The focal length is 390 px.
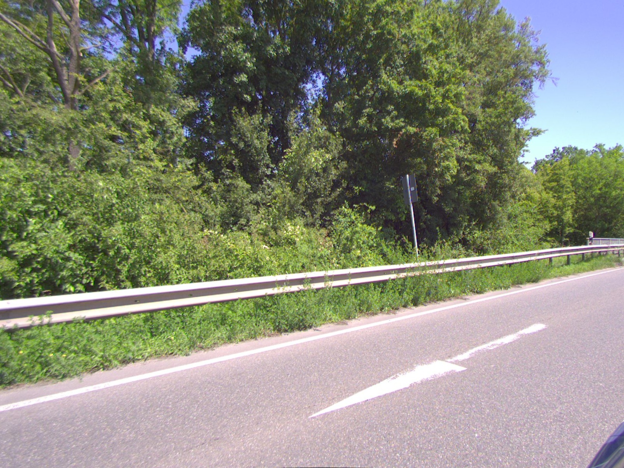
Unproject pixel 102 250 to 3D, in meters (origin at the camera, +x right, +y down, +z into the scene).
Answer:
(-3.46, 0.26, 6.53)

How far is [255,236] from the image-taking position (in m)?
9.74

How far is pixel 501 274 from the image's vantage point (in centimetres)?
1047

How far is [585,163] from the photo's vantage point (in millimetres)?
54045

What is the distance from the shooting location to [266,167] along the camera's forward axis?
532 inches

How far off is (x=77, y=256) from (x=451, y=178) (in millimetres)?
12152

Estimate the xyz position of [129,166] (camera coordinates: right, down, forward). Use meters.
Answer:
(-3.82, -1.37, 8.24)

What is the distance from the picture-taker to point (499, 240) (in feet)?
54.4

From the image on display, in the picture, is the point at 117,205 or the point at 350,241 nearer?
the point at 117,205

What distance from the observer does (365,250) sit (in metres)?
11.0

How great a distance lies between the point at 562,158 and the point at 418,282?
234 ft

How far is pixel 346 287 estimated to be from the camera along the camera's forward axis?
736 cm

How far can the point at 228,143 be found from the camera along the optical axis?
11.6m

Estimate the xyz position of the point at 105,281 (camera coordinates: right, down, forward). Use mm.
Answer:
(-3426, 765, 6562)

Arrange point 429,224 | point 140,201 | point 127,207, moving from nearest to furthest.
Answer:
1. point 127,207
2. point 140,201
3. point 429,224

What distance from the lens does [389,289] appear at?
837 centimetres

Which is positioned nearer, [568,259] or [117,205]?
[117,205]

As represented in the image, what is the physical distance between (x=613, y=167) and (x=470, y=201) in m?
48.6

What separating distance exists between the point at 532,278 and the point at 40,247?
39.4ft

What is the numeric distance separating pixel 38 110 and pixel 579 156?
2955 inches

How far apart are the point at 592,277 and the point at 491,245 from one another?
12.6ft

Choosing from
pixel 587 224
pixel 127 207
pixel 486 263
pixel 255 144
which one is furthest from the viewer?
pixel 587 224

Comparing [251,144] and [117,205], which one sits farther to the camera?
[251,144]
